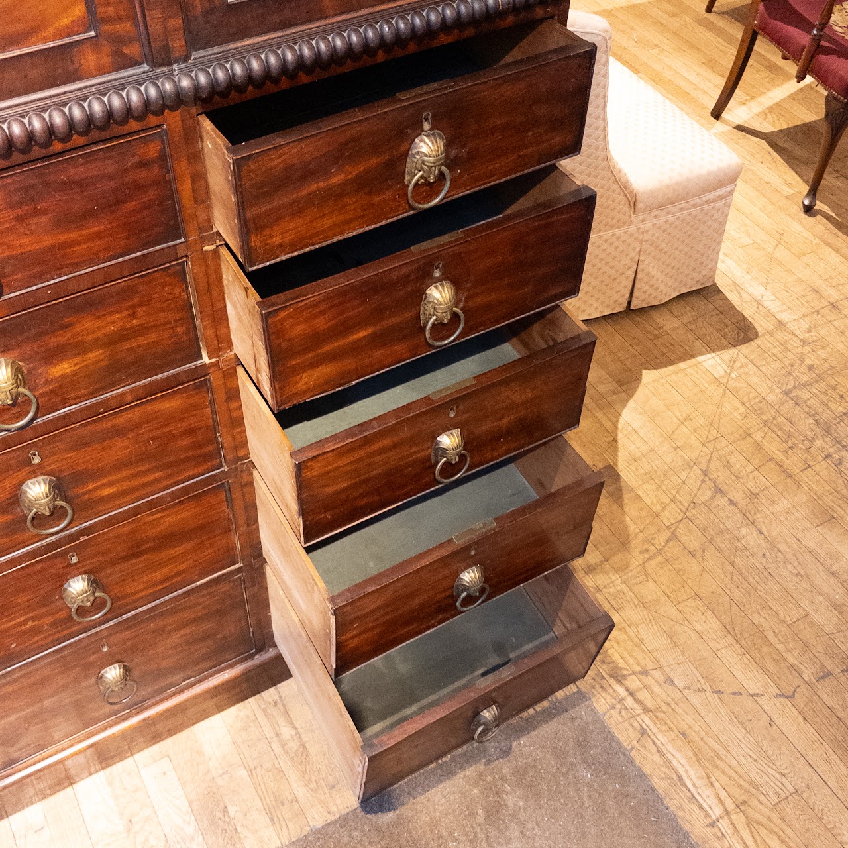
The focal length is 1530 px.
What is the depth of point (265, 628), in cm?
315.7
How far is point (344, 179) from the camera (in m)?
2.35
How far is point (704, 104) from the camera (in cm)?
485.9
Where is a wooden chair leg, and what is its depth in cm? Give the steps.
Location: (736, 70)
Opposite edges: (715, 120), (753, 21)
Size in the image = √((753 − 715)² + (120 − 21)²) = 106 px
True size ≈ 32.1 cm
Distance from the camera = focal length × true size / size in the image = 1530 × 32.1 / 106 = 463.3 cm
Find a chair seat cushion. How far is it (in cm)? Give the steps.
Location: (663, 146)
Opposite edges: (611, 59), (707, 193)
Size in the image = √((707 − 611)² + (193 − 59)²) = 165 px
True size ≈ 41.8 cm
Distance from the camera = focal length × true size / size in the image = 1530 × 41.8 / 165 = 387.6 cm
